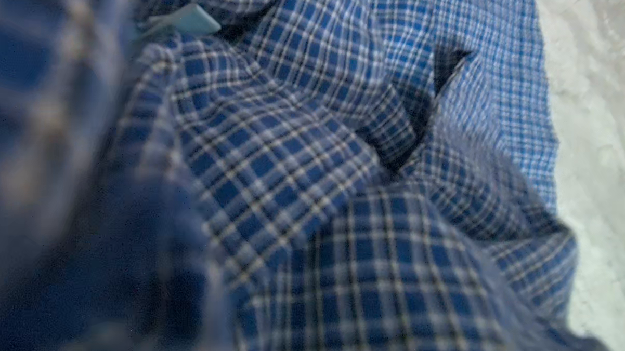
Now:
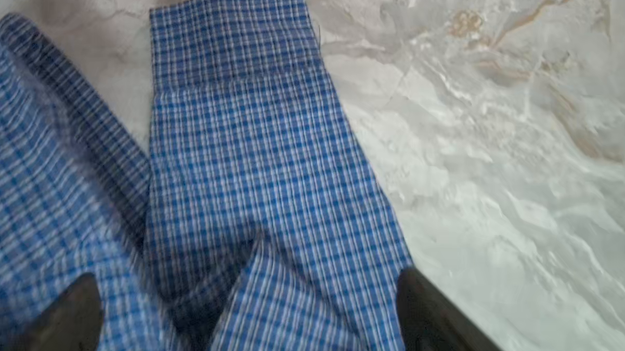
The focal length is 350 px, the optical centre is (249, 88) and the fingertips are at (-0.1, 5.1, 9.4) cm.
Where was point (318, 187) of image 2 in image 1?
[503, 44]
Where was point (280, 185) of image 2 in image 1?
[482, 24]
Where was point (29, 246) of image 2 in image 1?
out of view
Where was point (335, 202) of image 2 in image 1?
[510, 63]
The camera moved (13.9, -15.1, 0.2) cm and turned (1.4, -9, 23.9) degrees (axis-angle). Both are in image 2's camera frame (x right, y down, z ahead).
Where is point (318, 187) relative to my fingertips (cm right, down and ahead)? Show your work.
Same point in image 1: (503, 44)
Lens distortion: small
With the camera's turn undone = (503, 44) rotated by (-1.4, 9, -23.9) degrees = (549, -77)
Shift in y = -77 - 187 = -264 px
Pixels from centre = -77 - 88 = -165 px
Depth = (focal length * move down - pixels from centre * move ahead) / shift = (350 * (-15.1) - (-165) * 0.2) / (-264) = (-5285 - (-33)) / (-264) = -5252 / (-264) = 19.9 cm
Right of the camera ≈ 4.0 cm
Down from the camera ≈ 5.3 cm
Offset = (right, down, depth) - fingertips = (4.0, 5.3, 19.9) - (-0.1, 5.1, 9.4) = (4.1, 0.2, 10.5) cm
Is that point where the fingertips would close? no
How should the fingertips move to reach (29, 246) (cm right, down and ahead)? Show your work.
Same point in image 1: out of view, so can't triangulate
Depth by eye ≈ 15.9 cm
Right of the camera ≈ -10.0 cm
Down from the camera ≈ 6.7 cm
Offset = (right, down, depth) - fingertips = (-10.0, 6.7, 15.9) - (-0.1, 5.1, 9.4) = (-9.9, 1.6, 6.5) cm
Is that point where the fingertips would close? no
